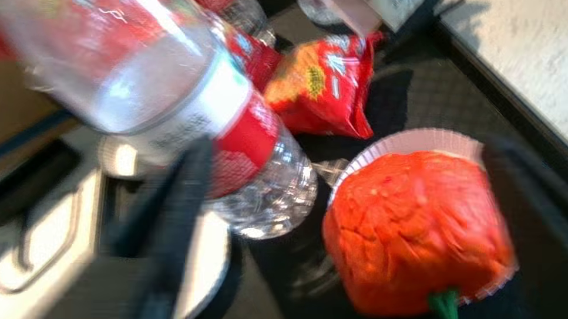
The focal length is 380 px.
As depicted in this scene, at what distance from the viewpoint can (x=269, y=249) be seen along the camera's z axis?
10.53 inches

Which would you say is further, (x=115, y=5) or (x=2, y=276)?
(x=2, y=276)

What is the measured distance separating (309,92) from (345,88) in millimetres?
25

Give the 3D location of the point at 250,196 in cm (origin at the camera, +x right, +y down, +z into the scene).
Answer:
(-1.8, 2.1, 21.6)

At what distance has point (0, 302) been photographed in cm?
35.5

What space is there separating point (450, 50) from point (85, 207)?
36.2 cm

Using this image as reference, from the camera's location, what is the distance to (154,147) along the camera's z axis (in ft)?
0.564

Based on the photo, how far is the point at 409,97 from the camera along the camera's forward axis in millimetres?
276

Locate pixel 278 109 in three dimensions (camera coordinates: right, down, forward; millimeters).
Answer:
(-4, -36, 276)

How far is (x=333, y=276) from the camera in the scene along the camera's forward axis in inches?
9.35

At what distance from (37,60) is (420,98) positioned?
0.229 meters

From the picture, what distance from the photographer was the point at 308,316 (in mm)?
232

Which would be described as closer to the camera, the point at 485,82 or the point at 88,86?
the point at 88,86

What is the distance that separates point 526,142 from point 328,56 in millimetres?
141

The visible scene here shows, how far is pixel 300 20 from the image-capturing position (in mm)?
399

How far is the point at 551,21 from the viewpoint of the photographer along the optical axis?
258mm

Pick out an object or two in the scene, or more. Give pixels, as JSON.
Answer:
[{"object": "water bottle", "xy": [176, 84]}]

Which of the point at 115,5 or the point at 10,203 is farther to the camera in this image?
the point at 10,203
